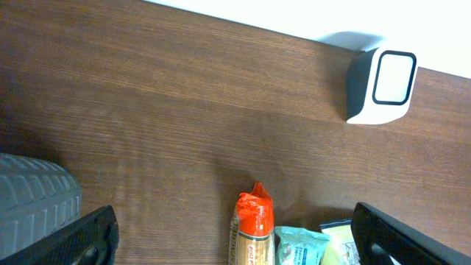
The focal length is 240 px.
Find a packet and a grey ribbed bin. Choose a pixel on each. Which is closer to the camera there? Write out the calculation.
Packet: pixel (303, 243), depth ~ 36.8 cm
Grey ribbed bin: pixel (40, 188), depth ~ 23.2 cm
Depths: 23.2 < 36.8
Closer to the camera: grey ribbed bin
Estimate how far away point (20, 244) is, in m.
0.19
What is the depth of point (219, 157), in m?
0.39
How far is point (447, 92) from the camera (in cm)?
51.6
